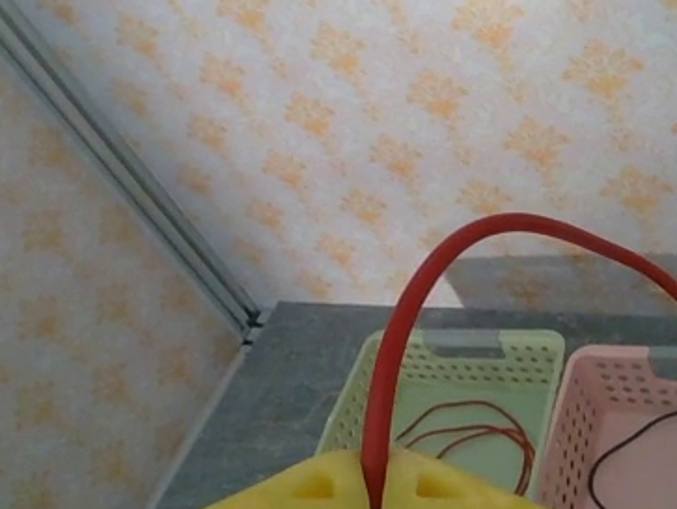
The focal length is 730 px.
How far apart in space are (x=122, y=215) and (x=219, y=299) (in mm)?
180

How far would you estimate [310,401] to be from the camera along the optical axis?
2.769 ft

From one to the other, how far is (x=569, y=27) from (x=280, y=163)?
0.358 m

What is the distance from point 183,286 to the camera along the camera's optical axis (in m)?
0.977

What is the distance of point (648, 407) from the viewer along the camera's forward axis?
24.55 inches

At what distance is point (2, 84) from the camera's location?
78.0 cm

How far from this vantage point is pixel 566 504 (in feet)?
1.908

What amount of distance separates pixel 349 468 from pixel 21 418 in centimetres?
80.9

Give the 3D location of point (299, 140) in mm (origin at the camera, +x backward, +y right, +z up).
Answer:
(-742, -39, 116)

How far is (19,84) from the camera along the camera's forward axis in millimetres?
795

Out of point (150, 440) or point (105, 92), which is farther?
point (150, 440)

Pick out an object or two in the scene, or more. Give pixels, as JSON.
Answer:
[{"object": "red cable", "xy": [523, 220]}]

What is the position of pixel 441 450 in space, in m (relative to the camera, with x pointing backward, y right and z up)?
(-0.710, 0.100, -0.188)

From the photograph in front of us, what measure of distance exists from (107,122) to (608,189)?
1.847 feet

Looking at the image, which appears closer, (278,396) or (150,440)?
(278,396)

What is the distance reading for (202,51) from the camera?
702mm

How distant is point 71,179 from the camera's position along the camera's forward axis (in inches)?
33.29

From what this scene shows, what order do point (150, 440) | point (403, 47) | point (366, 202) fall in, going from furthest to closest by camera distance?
1. point (150, 440)
2. point (366, 202)
3. point (403, 47)
